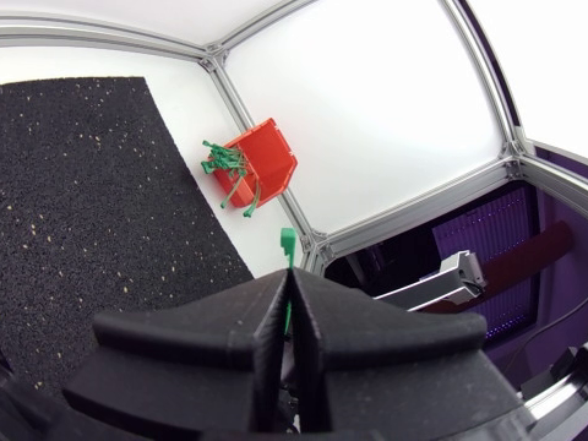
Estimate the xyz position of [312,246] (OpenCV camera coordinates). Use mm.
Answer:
(60, 84, 878)

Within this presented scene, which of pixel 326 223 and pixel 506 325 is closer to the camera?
pixel 326 223

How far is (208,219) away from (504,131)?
0.867 metres

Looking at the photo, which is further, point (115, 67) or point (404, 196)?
point (404, 196)

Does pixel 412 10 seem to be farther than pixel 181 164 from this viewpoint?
Yes

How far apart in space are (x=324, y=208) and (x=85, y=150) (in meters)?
0.709

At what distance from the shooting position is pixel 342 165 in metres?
0.816

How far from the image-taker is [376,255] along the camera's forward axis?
2.058 m

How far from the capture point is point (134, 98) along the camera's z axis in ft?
1.280

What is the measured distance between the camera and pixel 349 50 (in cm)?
67.2

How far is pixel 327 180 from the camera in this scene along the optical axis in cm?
84.3

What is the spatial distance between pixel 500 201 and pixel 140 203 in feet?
9.911

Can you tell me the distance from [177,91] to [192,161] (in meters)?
0.188

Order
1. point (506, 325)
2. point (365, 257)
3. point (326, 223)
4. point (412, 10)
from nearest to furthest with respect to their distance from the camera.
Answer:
point (412, 10)
point (326, 223)
point (365, 257)
point (506, 325)

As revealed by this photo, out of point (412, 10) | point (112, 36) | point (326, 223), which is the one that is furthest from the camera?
point (326, 223)

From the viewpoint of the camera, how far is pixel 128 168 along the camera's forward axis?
0.345 metres

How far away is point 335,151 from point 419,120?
274 mm

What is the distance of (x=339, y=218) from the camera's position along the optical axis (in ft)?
2.907

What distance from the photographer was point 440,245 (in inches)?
102.14

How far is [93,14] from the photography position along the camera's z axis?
283 millimetres

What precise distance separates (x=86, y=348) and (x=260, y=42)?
2.758ft

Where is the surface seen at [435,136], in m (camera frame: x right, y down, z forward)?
(0.424, -0.243, 0.725)

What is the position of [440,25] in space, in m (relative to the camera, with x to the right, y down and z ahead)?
(0.437, -0.561, 0.580)
